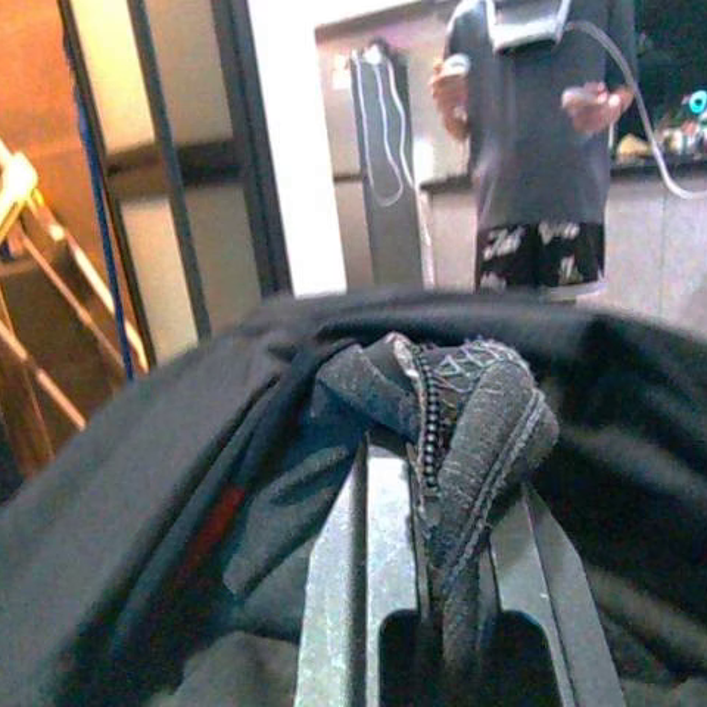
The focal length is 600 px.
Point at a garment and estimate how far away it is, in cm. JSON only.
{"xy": [557, 258], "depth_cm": 125.0}
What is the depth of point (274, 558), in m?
0.104
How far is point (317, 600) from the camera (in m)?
0.067
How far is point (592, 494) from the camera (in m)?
0.102
